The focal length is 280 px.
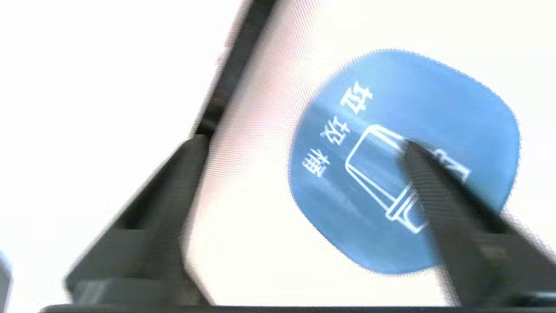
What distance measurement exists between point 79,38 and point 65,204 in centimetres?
11.0

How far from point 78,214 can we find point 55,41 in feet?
0.357

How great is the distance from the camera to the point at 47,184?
19.4cm

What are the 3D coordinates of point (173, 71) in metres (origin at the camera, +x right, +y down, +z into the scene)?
(-0.052, -0.043, 0.138)

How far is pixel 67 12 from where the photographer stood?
158 mm

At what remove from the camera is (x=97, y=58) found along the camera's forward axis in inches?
6.07

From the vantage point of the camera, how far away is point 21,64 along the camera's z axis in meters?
0.182

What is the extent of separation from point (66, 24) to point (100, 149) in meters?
0.073

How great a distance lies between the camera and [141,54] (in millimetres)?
142

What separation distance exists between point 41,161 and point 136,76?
110 mm

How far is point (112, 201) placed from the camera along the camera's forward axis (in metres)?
0.172

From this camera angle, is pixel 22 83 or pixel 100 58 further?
pixel 22 83

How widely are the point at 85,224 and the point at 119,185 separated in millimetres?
48

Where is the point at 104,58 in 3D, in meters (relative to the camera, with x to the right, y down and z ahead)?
(-0.095, -0.055, 0.152)

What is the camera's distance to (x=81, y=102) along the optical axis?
16.6cm

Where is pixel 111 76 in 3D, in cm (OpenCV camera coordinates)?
(-9.2, -4.5, 15.2)

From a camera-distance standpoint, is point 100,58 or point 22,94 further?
point 22,94

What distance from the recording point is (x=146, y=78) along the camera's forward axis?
0.472ft

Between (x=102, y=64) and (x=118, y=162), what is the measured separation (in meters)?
0.055

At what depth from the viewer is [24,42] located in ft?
0.579
